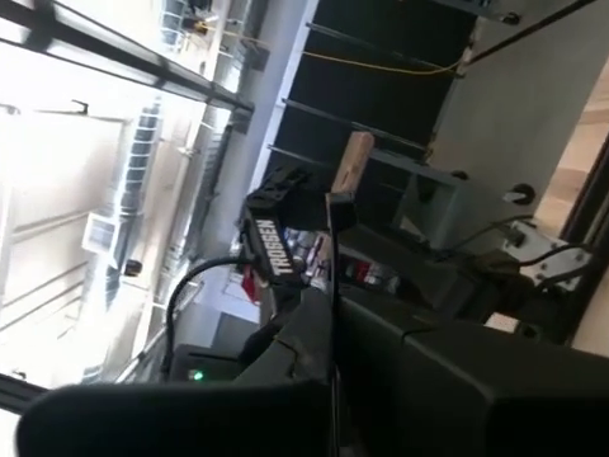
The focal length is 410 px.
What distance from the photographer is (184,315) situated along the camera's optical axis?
499.7 centimetres

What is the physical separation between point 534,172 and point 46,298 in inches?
152.50

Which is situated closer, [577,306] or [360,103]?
[577,306]

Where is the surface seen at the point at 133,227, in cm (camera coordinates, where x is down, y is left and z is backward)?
(-0.7, 175.0, -413.5)

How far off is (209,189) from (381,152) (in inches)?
116.66

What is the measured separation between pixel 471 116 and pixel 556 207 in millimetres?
3220

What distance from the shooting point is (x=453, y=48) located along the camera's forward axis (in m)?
3.943

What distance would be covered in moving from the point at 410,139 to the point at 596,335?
152.51 inches

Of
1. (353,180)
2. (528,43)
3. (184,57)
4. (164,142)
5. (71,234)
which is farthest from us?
(164,142)

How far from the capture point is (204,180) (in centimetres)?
481.9

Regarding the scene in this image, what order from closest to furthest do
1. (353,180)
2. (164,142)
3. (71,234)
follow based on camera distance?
(353,180), (71,234), (164,142)

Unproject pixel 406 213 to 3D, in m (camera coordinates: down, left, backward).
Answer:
(-0.108, -0.751, -3.060)

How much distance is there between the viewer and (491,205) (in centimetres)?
256.4

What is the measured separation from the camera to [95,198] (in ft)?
12.419

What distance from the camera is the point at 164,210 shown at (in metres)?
4.503

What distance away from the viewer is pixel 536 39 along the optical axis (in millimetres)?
2790

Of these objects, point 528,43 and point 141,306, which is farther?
point 141,306

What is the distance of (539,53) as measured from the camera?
265.9cm

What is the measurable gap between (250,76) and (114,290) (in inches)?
107.06

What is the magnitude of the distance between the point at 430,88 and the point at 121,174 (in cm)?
303.5

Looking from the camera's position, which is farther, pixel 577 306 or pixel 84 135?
pixel 84 135

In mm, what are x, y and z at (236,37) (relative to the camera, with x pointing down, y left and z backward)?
(-2029, 726, -4333)

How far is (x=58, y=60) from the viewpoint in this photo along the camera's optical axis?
1.762 meters
